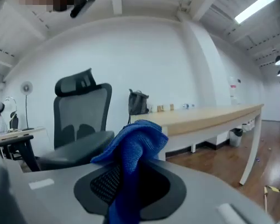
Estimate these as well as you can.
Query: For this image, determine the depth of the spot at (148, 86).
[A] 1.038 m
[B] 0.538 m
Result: A
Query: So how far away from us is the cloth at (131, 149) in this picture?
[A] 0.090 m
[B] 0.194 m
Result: A
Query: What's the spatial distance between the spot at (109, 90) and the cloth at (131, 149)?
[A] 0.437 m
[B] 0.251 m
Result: A
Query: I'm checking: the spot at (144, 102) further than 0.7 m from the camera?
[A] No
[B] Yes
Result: B
